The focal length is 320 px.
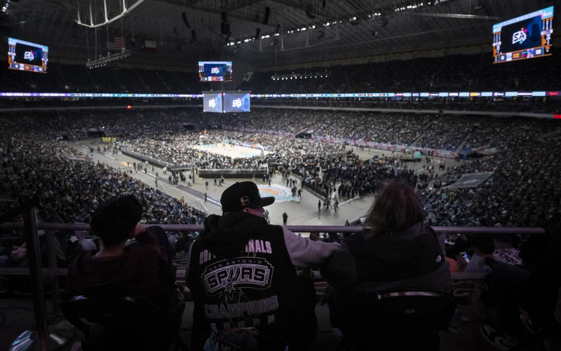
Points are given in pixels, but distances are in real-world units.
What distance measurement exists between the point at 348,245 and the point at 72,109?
5944cm

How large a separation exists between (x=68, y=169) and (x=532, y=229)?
2123 cm

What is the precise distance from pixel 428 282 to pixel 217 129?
61101 millimetres

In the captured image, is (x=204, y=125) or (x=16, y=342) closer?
(x=16, y=342)

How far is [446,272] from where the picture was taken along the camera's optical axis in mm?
1922

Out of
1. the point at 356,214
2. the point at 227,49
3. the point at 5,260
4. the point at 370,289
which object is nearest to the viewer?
the point at 370,289

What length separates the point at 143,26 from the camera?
134 feet

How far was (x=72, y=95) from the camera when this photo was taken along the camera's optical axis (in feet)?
163

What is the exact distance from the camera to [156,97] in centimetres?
6128

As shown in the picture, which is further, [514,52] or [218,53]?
[218,53]

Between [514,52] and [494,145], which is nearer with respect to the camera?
[514,52]

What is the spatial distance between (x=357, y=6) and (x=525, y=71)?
67.9ft

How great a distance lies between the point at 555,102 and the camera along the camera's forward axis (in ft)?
102

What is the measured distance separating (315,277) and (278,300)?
1.37 meters

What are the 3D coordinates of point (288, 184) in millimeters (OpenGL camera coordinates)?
(587, -658, -24094)

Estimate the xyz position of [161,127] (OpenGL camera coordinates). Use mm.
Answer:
(-20208, 8206, -55312)

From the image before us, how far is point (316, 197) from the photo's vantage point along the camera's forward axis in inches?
848

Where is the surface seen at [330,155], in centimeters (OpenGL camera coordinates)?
(501, 199, -3247)

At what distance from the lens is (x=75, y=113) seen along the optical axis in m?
50.0

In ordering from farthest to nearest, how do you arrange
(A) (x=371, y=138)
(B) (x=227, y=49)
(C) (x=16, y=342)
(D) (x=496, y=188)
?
(B) (x=227, y=49)
(A) (x=371, y=138)
(D) (x=496, y=188)
(C) (x=16, y=342)

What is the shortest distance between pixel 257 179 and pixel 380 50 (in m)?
33.5

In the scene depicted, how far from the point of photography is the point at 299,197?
2125 cm

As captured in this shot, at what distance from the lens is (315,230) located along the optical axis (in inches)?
109
